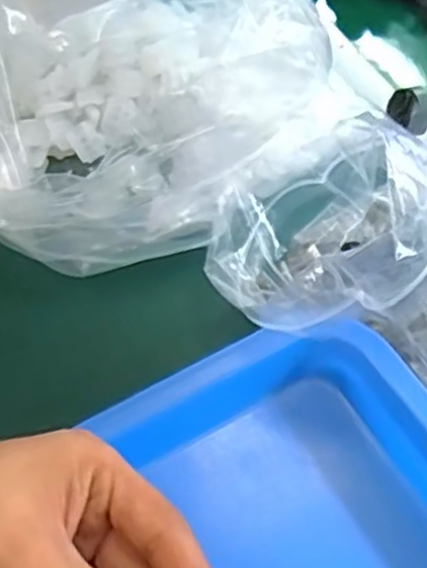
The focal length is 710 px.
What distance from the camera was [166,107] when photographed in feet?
1.311

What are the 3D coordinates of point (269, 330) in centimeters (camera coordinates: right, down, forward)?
(2.4, 2.0, 31.8)

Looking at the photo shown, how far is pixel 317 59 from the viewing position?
31.0 centimetres

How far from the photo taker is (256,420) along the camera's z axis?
0.315 m

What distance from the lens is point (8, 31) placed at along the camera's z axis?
35.8 cm

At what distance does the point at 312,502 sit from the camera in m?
0.309

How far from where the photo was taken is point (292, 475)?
311 mm

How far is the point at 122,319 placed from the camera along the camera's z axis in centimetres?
35.2

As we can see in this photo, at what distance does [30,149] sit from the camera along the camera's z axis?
0.381 meters

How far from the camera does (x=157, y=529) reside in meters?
0.228

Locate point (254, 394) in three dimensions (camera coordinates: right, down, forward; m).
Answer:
(0.017, 0.048, 0.316)

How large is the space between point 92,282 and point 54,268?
0.066ft

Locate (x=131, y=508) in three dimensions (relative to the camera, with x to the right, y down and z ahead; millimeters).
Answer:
(-27, 72, 231)
